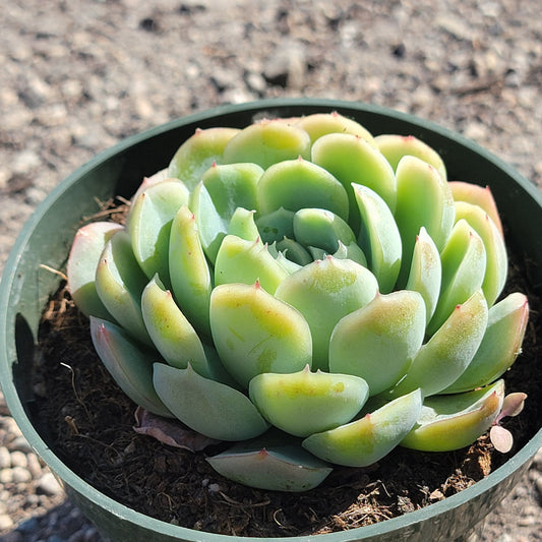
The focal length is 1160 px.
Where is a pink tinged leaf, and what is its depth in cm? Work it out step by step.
Position in the image: (170, 431)
Edges: (134, 416), (217, 443)
Size in the image = sqrt((217 - 134)**2 + (443 - 416)**2) = 87 px
Real size ~ 1.6 cm
Distance = focal length * real size / size in the image = 1160 * 1.6 / 87 = 21.3 cm
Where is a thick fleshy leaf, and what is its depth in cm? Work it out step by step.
Position in the image: (189, 271)
Edges: (180, 208), (200, 333)
Size in the image = sqrt((200 - 180)**2 + (333 - 208)**2) = 127 px
Real size ~ 2.3 cm
Distance = focal length * real size / size in the image = 1160 * 2.3 / 127 = 21.0 cm
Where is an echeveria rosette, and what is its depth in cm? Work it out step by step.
Position in the image: (307, 300)
Edges: (71, 267), (523, 328)
Size in the image = sqrt((523 - 71)**2 + (328 - 267)**2) = 456 px
Real size ~ 8.3 cm
Distance = focal length * real size / size in the image = 1160 * 8.3 / 456 = 21.1 cm
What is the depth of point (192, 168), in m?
0.24
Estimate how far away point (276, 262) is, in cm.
20.4
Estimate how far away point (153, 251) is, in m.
0.22
